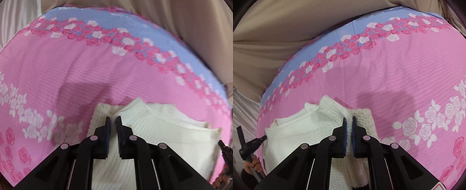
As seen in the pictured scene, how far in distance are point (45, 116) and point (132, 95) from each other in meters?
0.18

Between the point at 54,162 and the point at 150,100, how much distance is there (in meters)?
0.20

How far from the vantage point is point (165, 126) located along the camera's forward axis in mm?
176

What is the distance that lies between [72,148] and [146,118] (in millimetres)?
141

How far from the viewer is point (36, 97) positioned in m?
0.15

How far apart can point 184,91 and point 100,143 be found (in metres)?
0.28

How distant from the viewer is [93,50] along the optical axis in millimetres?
219

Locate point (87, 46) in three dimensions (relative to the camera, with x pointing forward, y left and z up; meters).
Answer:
(0.218, 0.075, 0.123)

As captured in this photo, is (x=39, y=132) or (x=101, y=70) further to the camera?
(x=101, y=70)

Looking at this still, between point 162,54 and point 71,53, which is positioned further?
point 162,54

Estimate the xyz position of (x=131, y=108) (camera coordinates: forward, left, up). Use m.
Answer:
(0.168, -0.026, -0.024)

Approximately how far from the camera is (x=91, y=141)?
74 mm

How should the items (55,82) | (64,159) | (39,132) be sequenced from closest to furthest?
1. (64,159)
2. (39,132)
3. (55,82)

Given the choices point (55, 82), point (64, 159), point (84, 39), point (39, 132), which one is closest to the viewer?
point (64, 159)

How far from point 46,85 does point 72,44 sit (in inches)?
4.97

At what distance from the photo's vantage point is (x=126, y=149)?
7.1 centimetres

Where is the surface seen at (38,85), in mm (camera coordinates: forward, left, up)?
(156, 165, 21)

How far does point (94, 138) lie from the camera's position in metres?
0.08

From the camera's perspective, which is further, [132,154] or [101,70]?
[101,70]

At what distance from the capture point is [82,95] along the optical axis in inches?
6.76

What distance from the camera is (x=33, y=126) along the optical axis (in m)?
0.13

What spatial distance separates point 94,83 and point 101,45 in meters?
0.12

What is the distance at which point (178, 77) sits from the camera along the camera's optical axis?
259 millimetres
